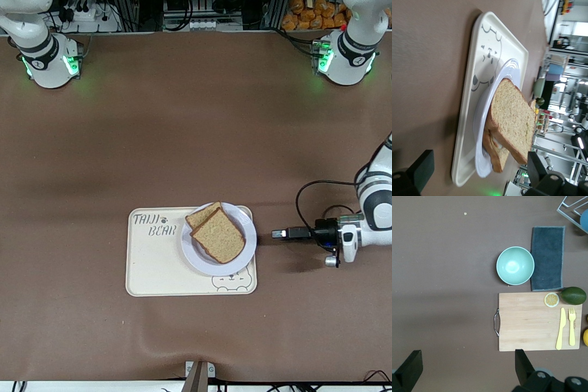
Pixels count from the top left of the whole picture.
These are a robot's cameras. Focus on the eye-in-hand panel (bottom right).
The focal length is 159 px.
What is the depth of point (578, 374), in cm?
66.2
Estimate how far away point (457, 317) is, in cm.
62.6
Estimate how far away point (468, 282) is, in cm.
60.9
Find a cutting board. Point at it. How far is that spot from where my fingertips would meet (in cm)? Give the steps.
Where the fingertips would meet: at (469, 352), depth ≈ 16.4 cm
Cutting board: at (538, 320), depth ≈ 62.2 cm
Forward = object depth - fingertip depth = 62.2 - 16.4 = 45.8 cm
Right of the fingertips ≈ 24.1 cm
Down from the fingertips ≈ 4.3 cm
Straight-line distance = sqrt(forward^2 + right^2 + down^2) = sqrt(45.8^2 + 24.1^2 + 4.3^2) = 51.9 cm
